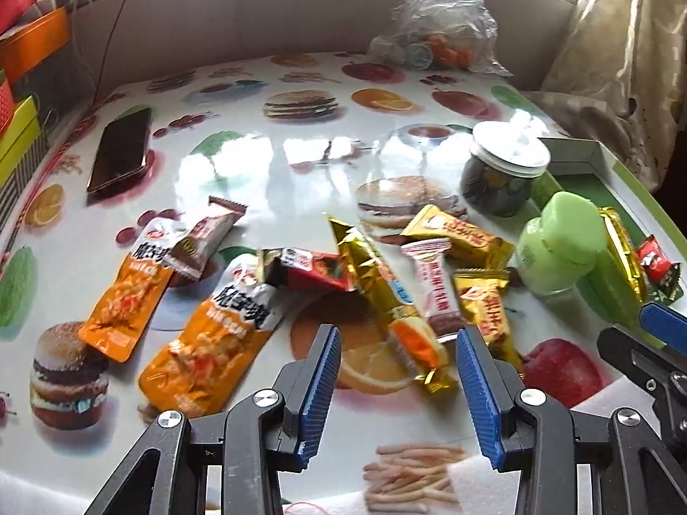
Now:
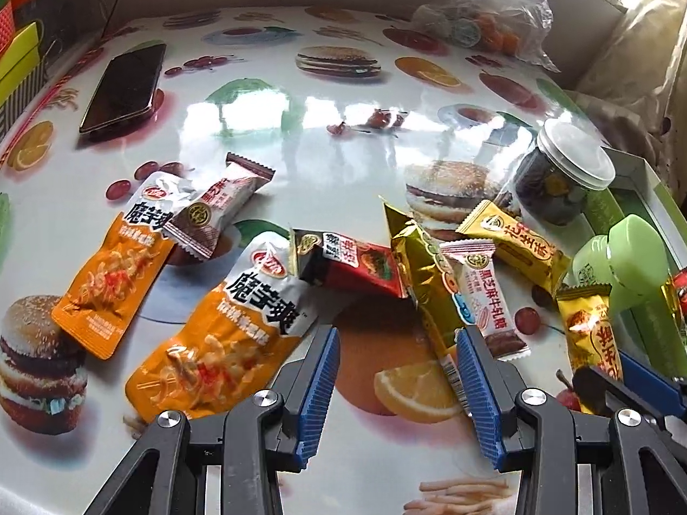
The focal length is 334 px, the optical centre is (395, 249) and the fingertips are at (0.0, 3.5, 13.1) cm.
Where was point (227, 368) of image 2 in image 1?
[214, 357]
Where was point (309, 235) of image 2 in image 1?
[272, 251]
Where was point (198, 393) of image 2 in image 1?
[194, 378]
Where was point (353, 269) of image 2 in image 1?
[307, 273]
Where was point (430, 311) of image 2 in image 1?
[373, 299]
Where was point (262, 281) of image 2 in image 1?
[239, 290]
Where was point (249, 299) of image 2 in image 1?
[230, 304]
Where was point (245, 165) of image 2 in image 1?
[223, 204]
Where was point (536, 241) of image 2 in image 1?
[473, 232]
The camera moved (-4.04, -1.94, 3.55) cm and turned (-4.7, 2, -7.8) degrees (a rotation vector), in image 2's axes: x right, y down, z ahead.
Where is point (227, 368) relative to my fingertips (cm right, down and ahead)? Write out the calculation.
Match in image 1: (214, 357)
Lens distortion: noticeable, but triangulation still works here
With the camera's turn undone = (214, 357) rotated by (4.7, -2, 7.8) degrees = (191, 303)
Disparity in y = 303 − 368 = -65 px
Pixels from centre = 303 − 249 = 54 px
Depth = (focal length × move down − pixels from centre × move ahead) ÷ disparity = (334 × (-1.94) − 54 × 3.55) ÷ (-65) = (-647.96 − 191.7) ÷ (-65) = -839.66 ÷ (-65) = 12.9 cm
Right of the camera ≈ -7.5 cm
Down from the camera ≈ 5.3 cm
Offset = (right, down, depth) − fingertips = (-7.5, 5.3, 12.9) − (0.0, 3.5, 13.1) = (-7.5, 1.8, -0.2) cm
If I closed now, would that point be between the fingertips? no
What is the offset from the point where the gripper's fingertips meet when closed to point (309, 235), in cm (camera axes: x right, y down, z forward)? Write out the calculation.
Match in image 1: (272, 251)
Lens distortion: too large to triangulate
Depth by eye ≈ 16.6 cm
Right of the camera ≈ -4.4 cm
Down from the camera ≈ -0.8 cm
Offset = (right, down, depth) − fingertips = (-4.4, -0.8, 16.6) − (0.0, 3.5, 13.1) = (-4.4, -4.3, 3.5) cm
If I closed now, would that point be between the fingertips? no
